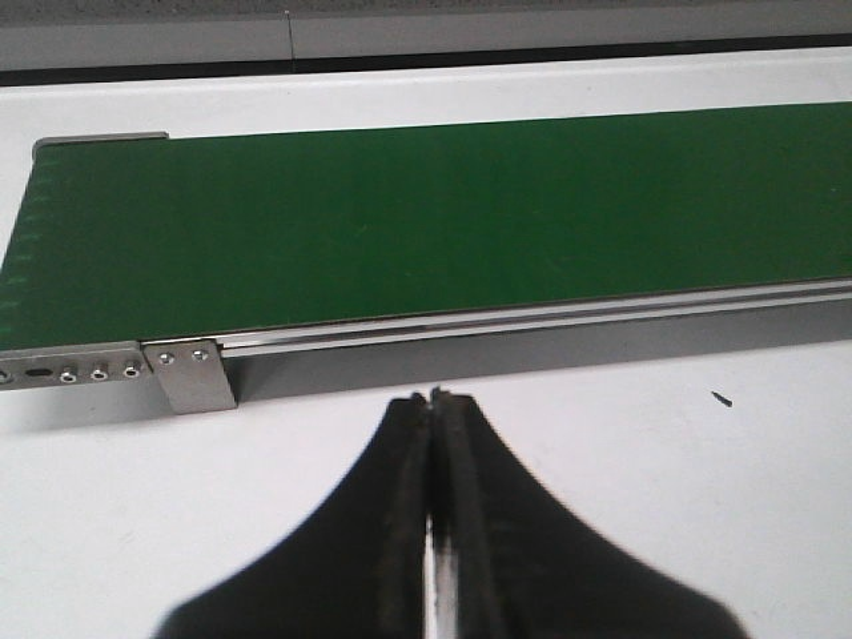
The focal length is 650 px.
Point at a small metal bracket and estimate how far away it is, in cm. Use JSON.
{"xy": [188, 369], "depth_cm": 33.6}
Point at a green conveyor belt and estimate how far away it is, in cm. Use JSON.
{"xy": [147, 238], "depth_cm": 35.9}
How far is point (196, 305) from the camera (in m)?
0.333
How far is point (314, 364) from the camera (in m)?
0.396
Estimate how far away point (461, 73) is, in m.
0.588
